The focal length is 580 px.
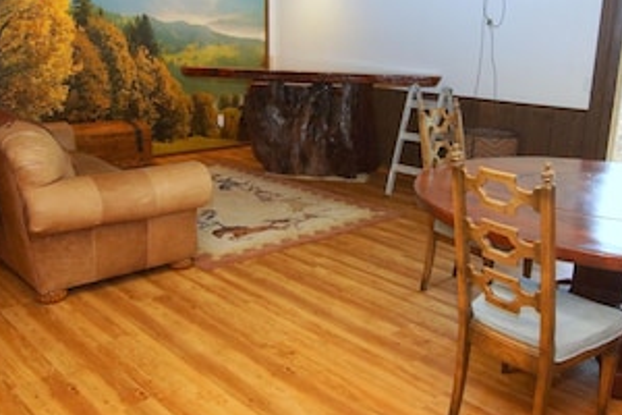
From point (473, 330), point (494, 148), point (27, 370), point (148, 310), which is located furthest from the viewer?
point (494, 148)

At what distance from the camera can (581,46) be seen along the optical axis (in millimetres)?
4449

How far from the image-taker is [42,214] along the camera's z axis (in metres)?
2.82

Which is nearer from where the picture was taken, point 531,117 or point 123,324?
point 123,324

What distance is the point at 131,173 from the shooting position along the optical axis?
3.14m

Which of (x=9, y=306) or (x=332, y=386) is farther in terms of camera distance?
(x=9, y=306)

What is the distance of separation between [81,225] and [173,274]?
65 centimetres

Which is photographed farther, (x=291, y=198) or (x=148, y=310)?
(x=291, y=198)

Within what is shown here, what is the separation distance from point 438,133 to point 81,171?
2305 millimetres

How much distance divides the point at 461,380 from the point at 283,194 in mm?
3176

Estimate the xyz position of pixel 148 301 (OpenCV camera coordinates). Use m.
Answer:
(-0.82, 0.48, 3.11)

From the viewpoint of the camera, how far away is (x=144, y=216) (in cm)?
318

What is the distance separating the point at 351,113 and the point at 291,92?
61cm

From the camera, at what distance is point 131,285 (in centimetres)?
331

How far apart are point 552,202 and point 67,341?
7.16 feet

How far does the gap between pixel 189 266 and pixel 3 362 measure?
1147 millimetres

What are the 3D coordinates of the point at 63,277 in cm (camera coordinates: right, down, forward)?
(-124, 35, 309)

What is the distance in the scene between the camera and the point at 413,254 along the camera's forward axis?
375 cm

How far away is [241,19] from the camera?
6.98 meters

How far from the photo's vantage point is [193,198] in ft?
10.8

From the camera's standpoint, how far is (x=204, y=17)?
6699 mm

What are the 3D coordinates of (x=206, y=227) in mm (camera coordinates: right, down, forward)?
(-715, 132, 4168)

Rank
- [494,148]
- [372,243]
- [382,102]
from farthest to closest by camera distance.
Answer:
[382,102]
[494,148]
[372,243]
